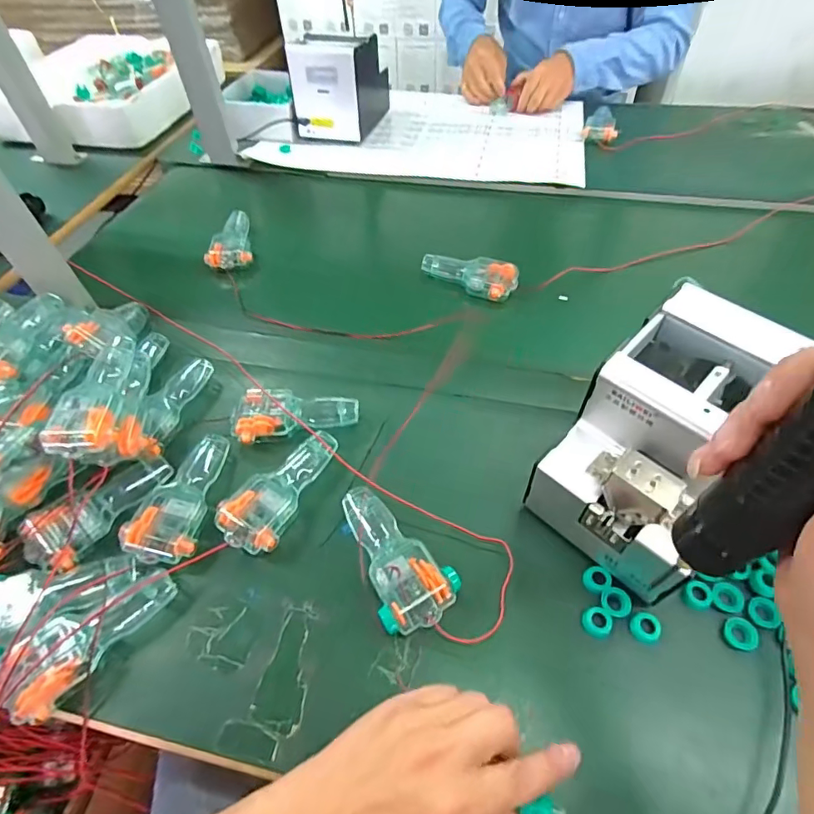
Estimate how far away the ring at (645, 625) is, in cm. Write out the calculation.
Endpoints: (628, 627), (661, 627)
Physical size ≈ 2.5 cm
Apparent size = 661 − 628 = 33 px
Focal length ≈ 490 px
Depth = focal length × physical size ÷ apparent size = 490 × 2.5 ÷ 33 = 37.1 cm
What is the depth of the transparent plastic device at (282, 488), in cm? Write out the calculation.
Endpoints: (223, 536), (337, 446)
Physical size ≈ 13.1 cm
Apparent size = √((337 − 223)² + (536 − 446)²) = 145 px
Depth = focal length × physical size ÷ apparent size = 490 × 13.1 ÷ 145 = 44.3 cm
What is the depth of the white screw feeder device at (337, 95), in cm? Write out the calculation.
Endpoints: (337, 35), (337, 142)
Physical size ≈ 19.8 cm
Apparent size = 142 − 35 = 107 px
Depth = focal length × physical size ÷ apparent size = 490 × 19.8 ÷ 107 = 90.7 cm
